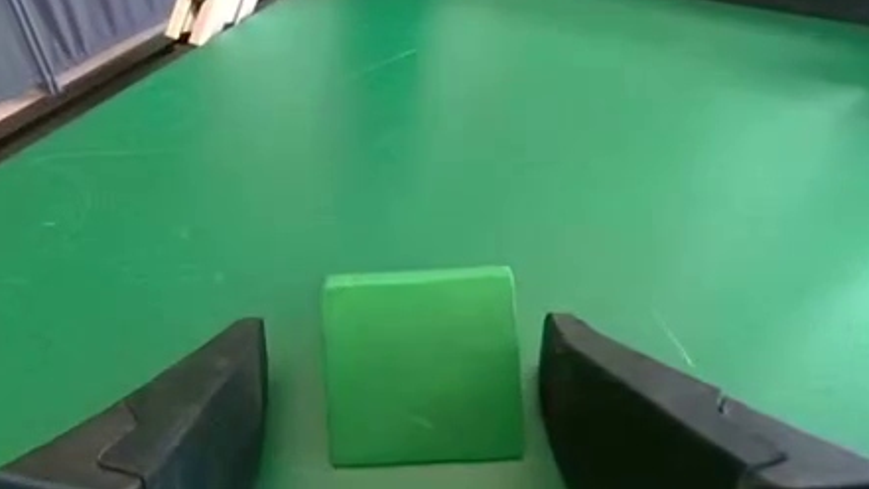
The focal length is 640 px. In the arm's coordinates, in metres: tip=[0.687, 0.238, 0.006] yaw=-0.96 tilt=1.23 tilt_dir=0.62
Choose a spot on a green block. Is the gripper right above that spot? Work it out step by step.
Green block: at (420, 363)
Going straight down, the gripper lands at: (411, 341)
Error right in the picture ≈ 0.001 m
Error up in the picture ≈ -0.008 m
Picture right, in the arm's axes = (cos(yaw), sin(yaw)) = (cos(-0.96), sin(-0.96)) = (0.574, -0.819)
Picture up, in the arm's axes = (-sin(yaw), cos(yaw)) = (0.819, 0.574)
Move = error right × picture right + error up × picture up = 0.001 × (0.574, -0.819) + (-0.008) × (0.819, 0.574) = (-0.006, -0.005) m
New position = tip + move = (0.687, 0.238) + (-0.006, -0.005) = (0.681, 0.233) m
Length of the move = √((-0.006)² + (-0.005)²) = 0.008 m
Lined up (within 0.02 m)? 0.008 < 0.02, so yes
